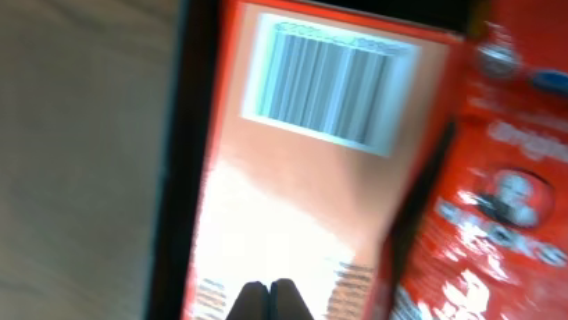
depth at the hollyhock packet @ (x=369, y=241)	Can't see any hollyhock packet
